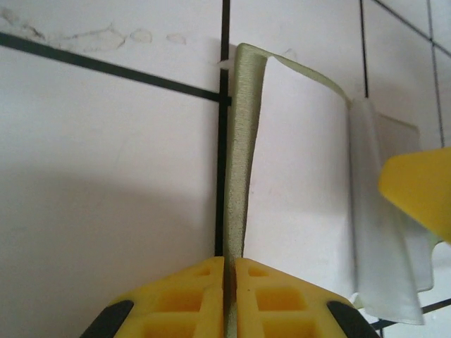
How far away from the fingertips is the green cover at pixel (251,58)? 0.085 m from the fingertips.
